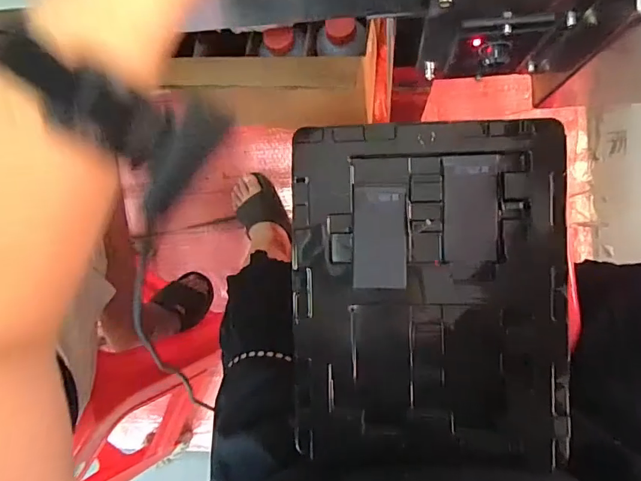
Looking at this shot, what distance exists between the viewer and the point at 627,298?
0.495 metres

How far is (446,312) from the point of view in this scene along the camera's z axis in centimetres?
37.8

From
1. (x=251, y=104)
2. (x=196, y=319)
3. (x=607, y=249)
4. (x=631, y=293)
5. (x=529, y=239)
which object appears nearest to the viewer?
(x=529, y=239)

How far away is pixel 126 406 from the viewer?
2.119ft

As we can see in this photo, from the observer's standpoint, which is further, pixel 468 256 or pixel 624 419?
pixel 624 419

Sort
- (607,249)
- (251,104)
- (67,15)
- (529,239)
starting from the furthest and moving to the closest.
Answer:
1. (607,249)
2. (251,104)
3. (529,239)
4. (67,15)

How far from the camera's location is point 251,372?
551 millimetres

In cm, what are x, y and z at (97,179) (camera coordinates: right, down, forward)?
(-10.7, -2.9, 21.6)

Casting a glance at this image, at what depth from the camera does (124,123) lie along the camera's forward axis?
0.675ft

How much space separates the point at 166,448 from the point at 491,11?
0.959 metres

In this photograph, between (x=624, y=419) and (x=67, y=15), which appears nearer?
(x=67, y=15)

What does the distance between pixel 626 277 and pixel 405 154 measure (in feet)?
1.070

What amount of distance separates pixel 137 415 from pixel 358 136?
0.987 meters

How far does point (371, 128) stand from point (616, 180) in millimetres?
840

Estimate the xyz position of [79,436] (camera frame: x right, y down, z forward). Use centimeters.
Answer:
(-30.5, 24.8, 57.2)

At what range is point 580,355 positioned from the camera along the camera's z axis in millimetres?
483

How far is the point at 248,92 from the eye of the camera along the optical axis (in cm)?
65.1

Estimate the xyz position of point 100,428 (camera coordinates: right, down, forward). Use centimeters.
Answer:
(-29.5, 25.2, 60.7)

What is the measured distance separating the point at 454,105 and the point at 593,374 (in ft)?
2.205

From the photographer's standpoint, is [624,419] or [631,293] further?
[631,293]

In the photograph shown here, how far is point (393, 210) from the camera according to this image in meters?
0.374

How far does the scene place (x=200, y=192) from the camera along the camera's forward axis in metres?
1.031

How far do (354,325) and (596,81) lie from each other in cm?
87.0
